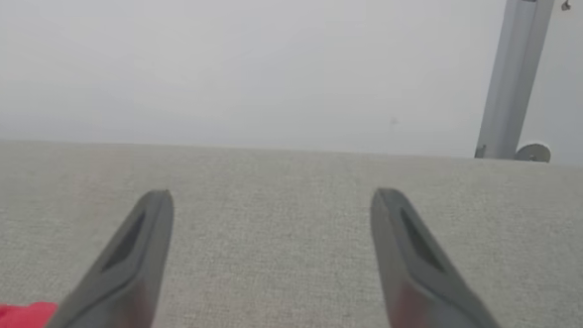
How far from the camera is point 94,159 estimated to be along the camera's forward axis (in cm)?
42.7

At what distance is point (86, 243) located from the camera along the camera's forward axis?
327mm

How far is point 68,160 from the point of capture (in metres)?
0.425

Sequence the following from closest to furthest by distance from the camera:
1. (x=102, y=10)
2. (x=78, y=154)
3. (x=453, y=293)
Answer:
1. (x=453, y=293)
2. (x=78, y=154)
3. (x=102, y=10)

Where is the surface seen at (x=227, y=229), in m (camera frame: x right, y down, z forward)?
(-0.044, 0.045, 0.342)

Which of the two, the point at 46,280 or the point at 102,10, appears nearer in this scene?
the point at 46,280

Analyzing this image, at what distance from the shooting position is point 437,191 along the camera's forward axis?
1.268 feet

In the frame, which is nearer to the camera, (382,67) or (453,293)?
(453,293)

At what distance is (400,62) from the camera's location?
58.1 cm

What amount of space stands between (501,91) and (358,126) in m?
0.176

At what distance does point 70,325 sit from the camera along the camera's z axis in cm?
7.2

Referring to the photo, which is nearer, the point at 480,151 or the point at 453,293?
the point at 453,293

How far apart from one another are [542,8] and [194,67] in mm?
408

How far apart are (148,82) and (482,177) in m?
0.407

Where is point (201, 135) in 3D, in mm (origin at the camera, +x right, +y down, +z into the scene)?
(-118, -39, 644)

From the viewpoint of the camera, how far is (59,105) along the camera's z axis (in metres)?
0.628

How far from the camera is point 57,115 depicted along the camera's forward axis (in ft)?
2.083

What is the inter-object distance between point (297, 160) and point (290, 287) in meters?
0.149

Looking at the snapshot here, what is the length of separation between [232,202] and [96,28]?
0.337 metres

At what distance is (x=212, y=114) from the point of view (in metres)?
0.628

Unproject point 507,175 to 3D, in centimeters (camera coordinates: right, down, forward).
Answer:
(17.5, 0.9, 40.9)

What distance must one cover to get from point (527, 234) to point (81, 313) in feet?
1.102

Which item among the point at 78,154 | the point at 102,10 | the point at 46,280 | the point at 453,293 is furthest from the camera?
the point at 102,10
